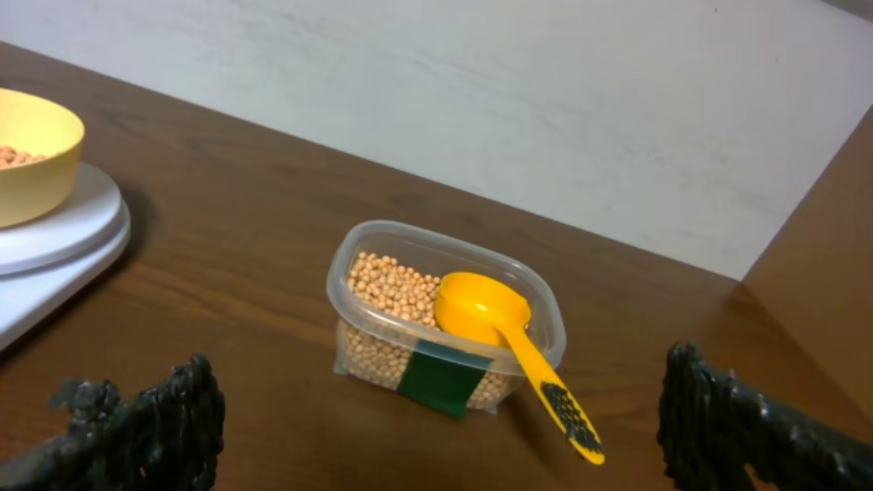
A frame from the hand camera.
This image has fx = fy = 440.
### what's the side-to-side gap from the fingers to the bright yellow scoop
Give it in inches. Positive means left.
-1.2

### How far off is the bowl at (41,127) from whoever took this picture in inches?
11.7

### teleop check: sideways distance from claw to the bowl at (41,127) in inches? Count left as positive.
10.5

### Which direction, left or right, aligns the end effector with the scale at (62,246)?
left

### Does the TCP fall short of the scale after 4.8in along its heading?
Yes

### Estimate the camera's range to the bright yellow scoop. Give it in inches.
11.4

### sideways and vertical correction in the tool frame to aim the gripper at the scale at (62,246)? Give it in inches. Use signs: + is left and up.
8.8, -1.6

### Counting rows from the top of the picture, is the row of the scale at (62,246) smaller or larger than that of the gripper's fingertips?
Smaller

